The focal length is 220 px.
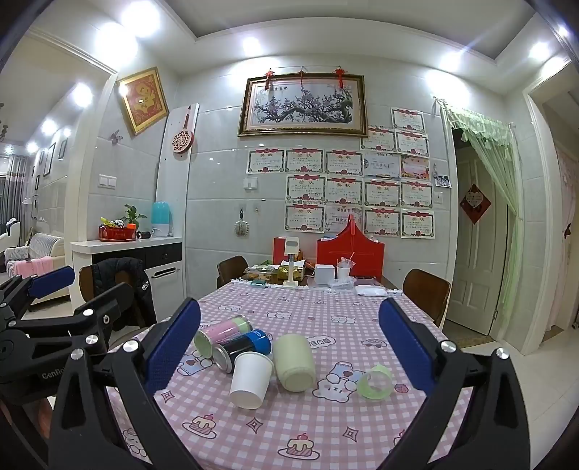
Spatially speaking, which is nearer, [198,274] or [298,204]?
[298,204]

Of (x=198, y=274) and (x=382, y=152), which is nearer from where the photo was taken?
(x=382, y=152)

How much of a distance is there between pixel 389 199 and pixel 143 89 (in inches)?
83.30

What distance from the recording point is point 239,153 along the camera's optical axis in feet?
5.19

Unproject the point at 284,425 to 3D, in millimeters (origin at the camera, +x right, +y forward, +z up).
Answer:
(-6, 243, -282)

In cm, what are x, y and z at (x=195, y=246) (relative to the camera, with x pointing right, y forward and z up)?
(-73.7, 166.6, -8.4)

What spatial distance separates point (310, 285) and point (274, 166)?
90.5 centimetres

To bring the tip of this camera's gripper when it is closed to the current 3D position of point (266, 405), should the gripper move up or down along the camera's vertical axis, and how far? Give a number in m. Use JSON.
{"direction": "down", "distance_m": 0.242}

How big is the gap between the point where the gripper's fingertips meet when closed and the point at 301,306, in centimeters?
68.9

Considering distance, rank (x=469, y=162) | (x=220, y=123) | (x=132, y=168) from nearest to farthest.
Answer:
(x=132, y=168) < (x=220, y=123) < (x=469, y=162)

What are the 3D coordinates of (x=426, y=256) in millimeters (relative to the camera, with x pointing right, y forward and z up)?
(989, 1383, -149)

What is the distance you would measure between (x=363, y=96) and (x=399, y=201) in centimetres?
84.3

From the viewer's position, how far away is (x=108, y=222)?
3.446 ft

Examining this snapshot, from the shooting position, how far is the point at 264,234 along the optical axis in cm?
157.0

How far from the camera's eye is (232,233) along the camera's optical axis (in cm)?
161.0

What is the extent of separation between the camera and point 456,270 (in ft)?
6.50

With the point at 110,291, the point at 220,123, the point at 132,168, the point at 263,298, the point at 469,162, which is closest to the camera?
the point at 110,291

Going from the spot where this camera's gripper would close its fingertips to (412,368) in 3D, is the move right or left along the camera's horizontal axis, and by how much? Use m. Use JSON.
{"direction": "right", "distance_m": 0.050}

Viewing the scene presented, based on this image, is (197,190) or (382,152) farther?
(197,190)

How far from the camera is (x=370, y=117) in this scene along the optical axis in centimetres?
140.3

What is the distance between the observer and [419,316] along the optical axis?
24.97 inches

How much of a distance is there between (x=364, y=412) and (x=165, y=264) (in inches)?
61.97

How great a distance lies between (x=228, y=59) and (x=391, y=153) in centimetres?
165.3

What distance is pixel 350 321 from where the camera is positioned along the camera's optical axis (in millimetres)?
647

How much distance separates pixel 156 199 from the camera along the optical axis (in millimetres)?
1686

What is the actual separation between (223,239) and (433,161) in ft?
5.56

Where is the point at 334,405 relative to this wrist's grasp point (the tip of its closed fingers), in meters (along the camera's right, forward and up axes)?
(0.076, 0.159, -0.247)
